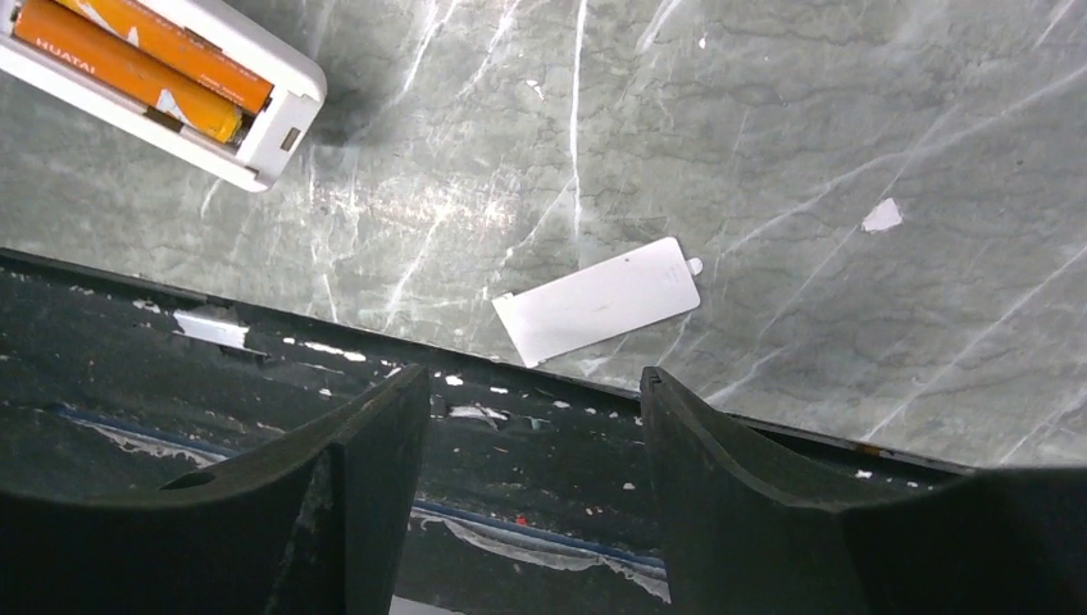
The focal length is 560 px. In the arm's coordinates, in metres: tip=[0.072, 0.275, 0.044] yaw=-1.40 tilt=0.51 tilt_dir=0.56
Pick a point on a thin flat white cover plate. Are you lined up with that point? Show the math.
Thin flat white cover plate: pixel (599, 304)
Spot straight below the gripper: (559, 319)
Gap right in the image ≈ 0.012 m
Gap up in the image ≈ 0.006 m
Image right, in the arm's axes = (cos(yaw), sin(yaw)) = (cos(-1.40), sin(-1.40)) = (0.170, -0.985)
Image up, in the arm's axes = (-sin(yaw), cos(yaw)) = (0.985, 0.170)
Move = gap right · image right + gap up · image up = 0.012 · (0.170, -0.985) + 0.006 · (0.985, 0.170) = (0.008, -0.011) m
Goal = tip + move = (0.072, 0.275) + (0.008, -0.011) = (0.080, 0.264) m
Distance to move = √(0.008² + (-0.011)²) = 0.014 m
Lined up (within 0.02 m)? 0.014 < 0.02, so yes
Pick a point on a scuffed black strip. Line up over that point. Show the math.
Scuffed black strip: pixel (153, 372)
Spot straight below the gripper: (559, 319)
Gap right in the image ≈ -0.164 m
Gap up in the image ≈ -0.035 m
Image right, in the arm's axes = (cos(yaw), sin(yaw)) = (cos(-1.40), sin(-1.40)) = (0.170, -0.985)
Image up, in the arm's axes = (-sin(yaw), cos(yaw)) = (0.985, 0.170)
Move = gap right · image right + gap up · image up = -0.164 · (0.170, -0.985) + (-0.035) · (0.985, 0.170) = (-0.062, 0.156) m
Goal = tip + move = (0.072, 0.275) + (-0.062, 0.156) = (0.010, 0.431) m
Distance to move = √((-0.062)² + 0.156²) = 0.168 m
Lined up before the move (within 0.02 m)? 0.168 ≥ 0.02, so no
